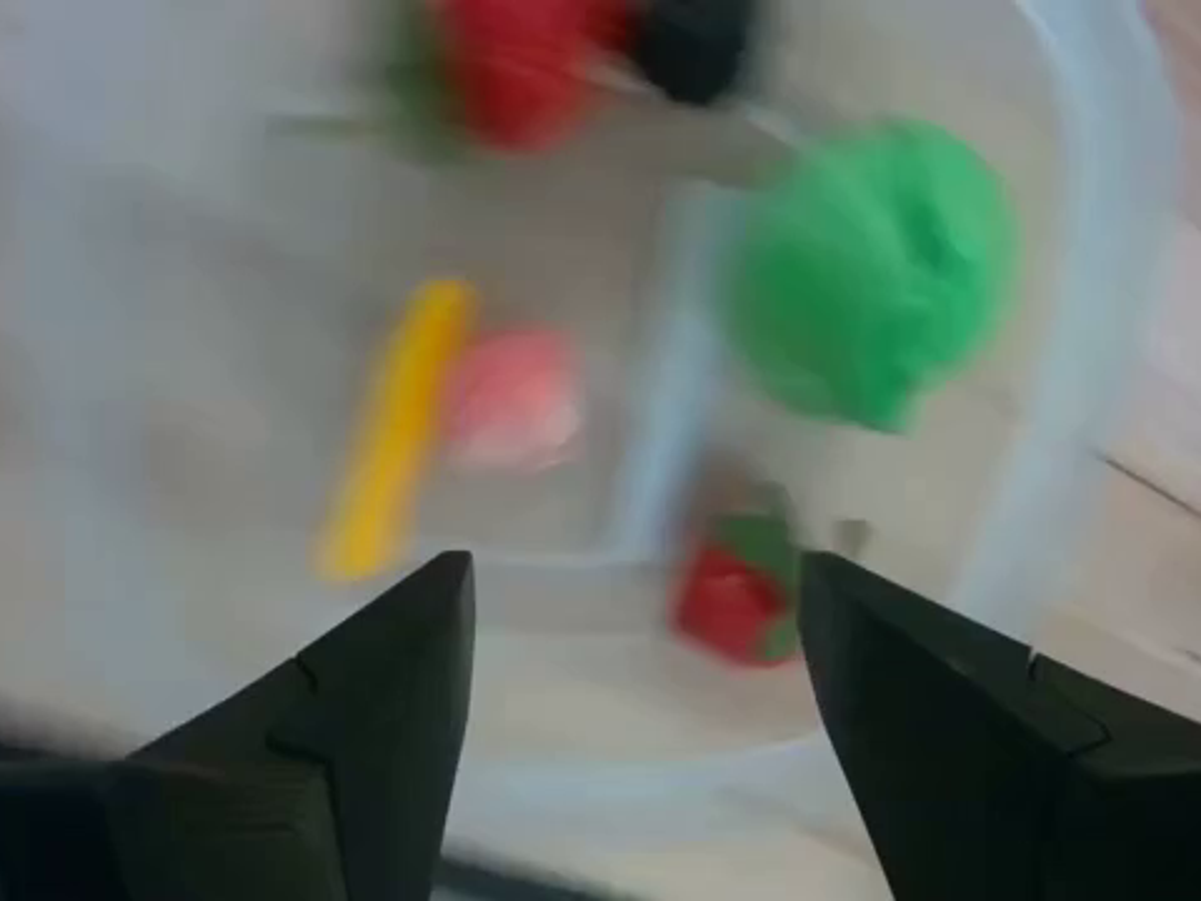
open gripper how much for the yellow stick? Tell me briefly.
Looks like 17mm.
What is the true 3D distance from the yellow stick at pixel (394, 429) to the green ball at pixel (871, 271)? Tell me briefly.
Estimated: 102mm.
